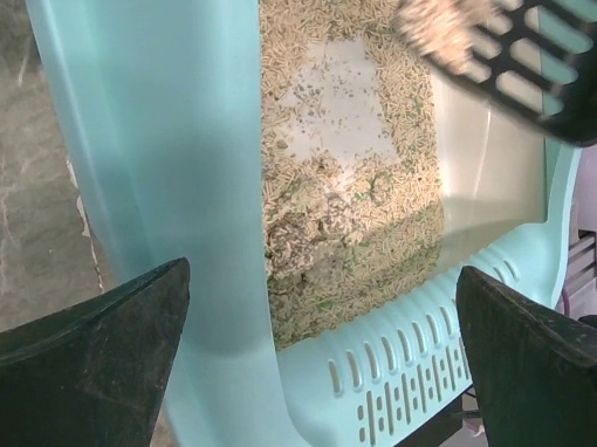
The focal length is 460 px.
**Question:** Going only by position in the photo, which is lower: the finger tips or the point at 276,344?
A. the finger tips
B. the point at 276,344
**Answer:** B. the point at 276,344

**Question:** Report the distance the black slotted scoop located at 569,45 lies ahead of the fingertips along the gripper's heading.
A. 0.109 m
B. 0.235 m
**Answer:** A. 0.109 m

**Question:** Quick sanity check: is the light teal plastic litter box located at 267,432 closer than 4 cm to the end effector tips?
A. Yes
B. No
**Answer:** B. No

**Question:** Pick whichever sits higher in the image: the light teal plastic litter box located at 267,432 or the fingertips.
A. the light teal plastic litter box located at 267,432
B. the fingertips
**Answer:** B. the fingertips

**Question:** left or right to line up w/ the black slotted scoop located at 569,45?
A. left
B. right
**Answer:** B. right

